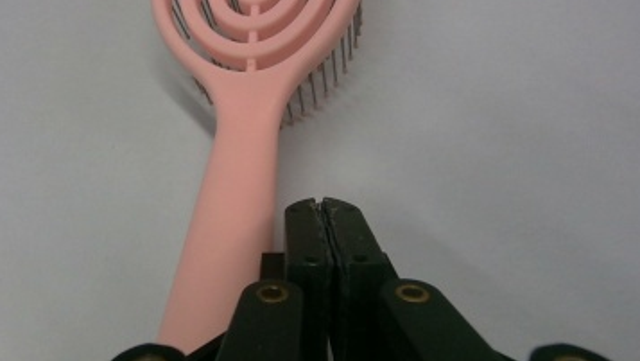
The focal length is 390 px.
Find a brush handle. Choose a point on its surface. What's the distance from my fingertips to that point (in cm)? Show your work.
Where the fingertips would meet: at (317, 229), depth: about 11.2 cm
Brush handle: at (230, 237), depth: about 8.7 cm
Ahead = object depth - fingertip depth = 8.7 - 11.2 = -2.5 cm
Right of the fingertips: about -2.1 cm
Down from the fingertips: about 0.1 cm
Total distance = sqrt(ahead^2 + right^2 + down^2) = sqrt((-2.5)^2 + (-2.1)^2 + 0.1^2) = 3.3 cm
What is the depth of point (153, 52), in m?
0.163
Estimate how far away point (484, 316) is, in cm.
11.1
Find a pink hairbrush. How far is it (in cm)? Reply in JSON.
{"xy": [251, 40], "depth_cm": 12.5}
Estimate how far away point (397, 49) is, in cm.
15.3
